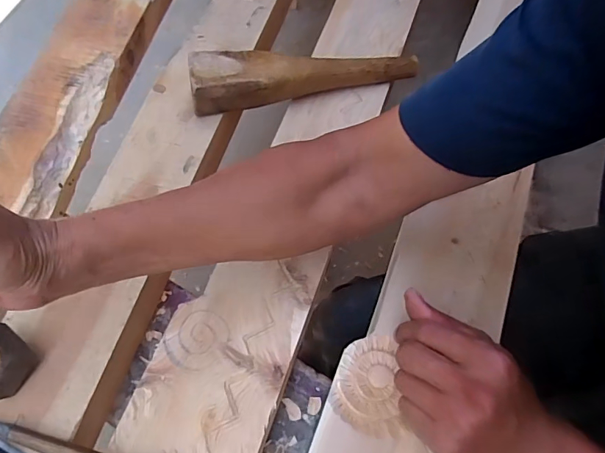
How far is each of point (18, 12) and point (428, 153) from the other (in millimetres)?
1828

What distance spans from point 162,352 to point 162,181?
18.6 centimetres

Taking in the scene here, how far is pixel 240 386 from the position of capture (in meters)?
0.371

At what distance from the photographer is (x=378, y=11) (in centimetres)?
66.9

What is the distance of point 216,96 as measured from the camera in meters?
0.498

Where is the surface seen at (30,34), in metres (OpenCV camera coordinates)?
(-1.026, -0.722, 1.598)

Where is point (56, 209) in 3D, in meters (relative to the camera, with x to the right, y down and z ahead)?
(-0.288, -0.020, 0.489)

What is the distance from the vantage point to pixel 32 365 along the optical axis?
1.189 ft

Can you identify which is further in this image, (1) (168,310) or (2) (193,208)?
(1) (168,310)

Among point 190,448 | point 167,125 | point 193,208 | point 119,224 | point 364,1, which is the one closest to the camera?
point 119,224

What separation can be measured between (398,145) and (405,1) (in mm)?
453

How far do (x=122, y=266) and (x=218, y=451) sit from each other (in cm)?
17.3

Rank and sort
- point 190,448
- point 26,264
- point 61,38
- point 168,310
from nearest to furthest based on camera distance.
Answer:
point 26,264
point 190,448
point 168,310
point 61,38

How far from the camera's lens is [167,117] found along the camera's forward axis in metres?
0.525

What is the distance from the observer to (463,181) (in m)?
0.337

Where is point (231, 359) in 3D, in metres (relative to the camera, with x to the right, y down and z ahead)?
(-0.064, 0.119, 0.383)

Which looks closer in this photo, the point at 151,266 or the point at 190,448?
the point at 151,266

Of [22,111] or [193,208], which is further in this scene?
[22,111]

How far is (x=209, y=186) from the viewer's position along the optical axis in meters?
0.321

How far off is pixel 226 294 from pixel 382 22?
1.522ft

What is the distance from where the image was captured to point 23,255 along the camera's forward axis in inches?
9.23

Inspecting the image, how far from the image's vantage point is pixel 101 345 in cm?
37.7

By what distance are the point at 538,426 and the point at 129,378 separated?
34.9 cm
